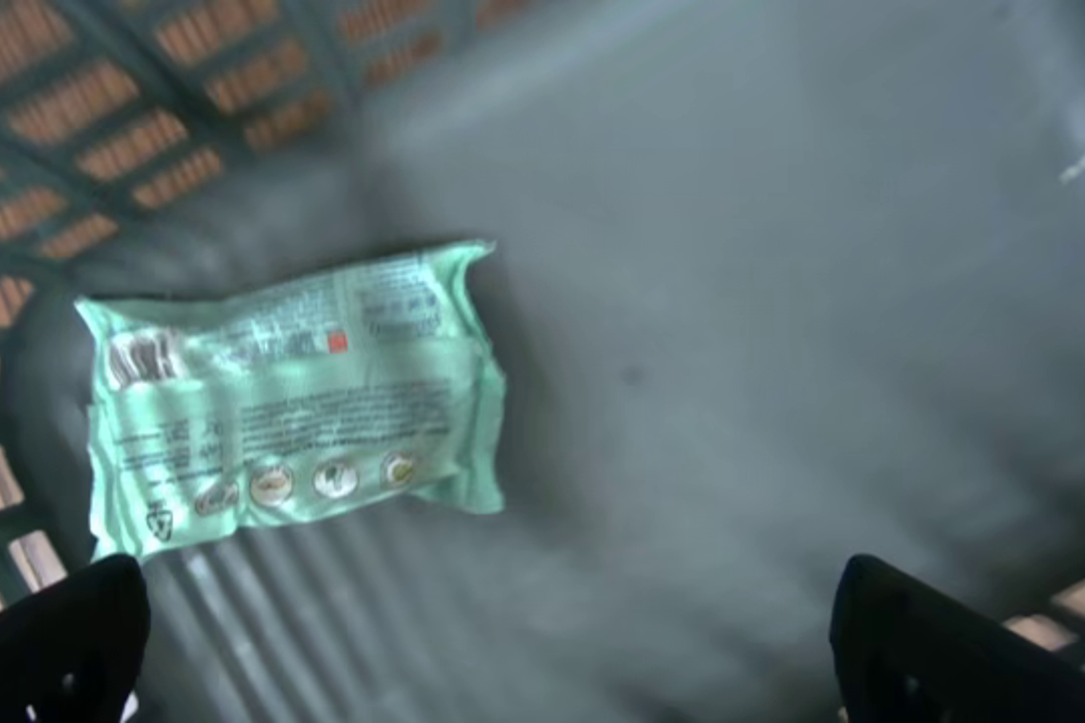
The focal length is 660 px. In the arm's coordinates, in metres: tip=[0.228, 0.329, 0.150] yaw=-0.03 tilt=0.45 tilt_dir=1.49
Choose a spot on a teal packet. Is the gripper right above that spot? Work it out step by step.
Teal packet: pixel (300, 398)
Going straight down, the gripper lands at: (467, 479)
Error right in the image: about -0.048 m
Error up in the image: about 0.023 m
Image right, in the arm's axes = (cos(yaw), sin(yaw)) = (cos(-0.03), sin(-0.03)) = (1.000, -0.030)
Image up, in the arm's axes = (-sin(yaw), cos(yaw)) = (0.030, 1.000)
Move = error right * image right + error up * image up = -0.048 * (1.000, -0.030) + 0.023 * (0.030, 1.000) = (-0.047, 0.024) m
New position = tip + move = (0.228, 0.329) + (-0.047, 0.024) = (0.181, 0.353) m
Length of the move = sqrt((-0.047)^2 + 0.024^2) = 0.053 m
Lined up (within 0.02 m)? 0.053 >= 0.02, so no
